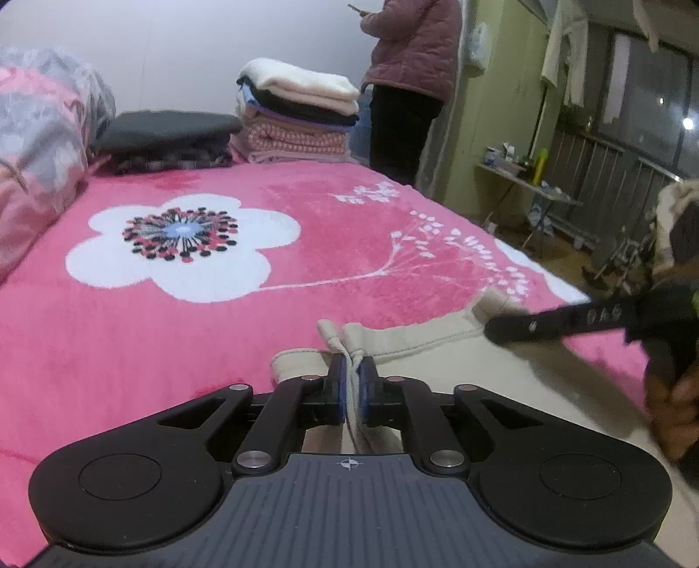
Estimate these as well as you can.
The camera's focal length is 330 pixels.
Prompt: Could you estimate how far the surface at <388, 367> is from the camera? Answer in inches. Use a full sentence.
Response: In camera coordinates, the surface at <388, 367> has a depth of 6.7 in.

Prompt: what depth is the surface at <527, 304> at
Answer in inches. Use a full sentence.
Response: In camera coordinates, the surface at <527, 304> has a depth of 11.9 in.

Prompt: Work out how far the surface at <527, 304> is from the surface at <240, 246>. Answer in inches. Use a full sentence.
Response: The real-world distance between the surface at <527, 304> and the surface at <240, 246> is approximately 11.6 in.

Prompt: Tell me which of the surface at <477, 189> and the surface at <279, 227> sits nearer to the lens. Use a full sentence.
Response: Comparing the surface at <477, 189> and the surface at <279, 227>, the smaller distance from the camera belongs to the surface at <279, 227>.

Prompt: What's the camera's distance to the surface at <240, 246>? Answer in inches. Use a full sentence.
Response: The range from the camera to the surface at <240, 246> is 12.0 in.

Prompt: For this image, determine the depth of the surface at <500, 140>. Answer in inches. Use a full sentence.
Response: The z-distance from the camera to the surface at <500, 140> is 73.2 in.

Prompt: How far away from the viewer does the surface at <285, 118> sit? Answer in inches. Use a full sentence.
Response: The distance between the lens and the surface at <285, 118> is 23.1 in.

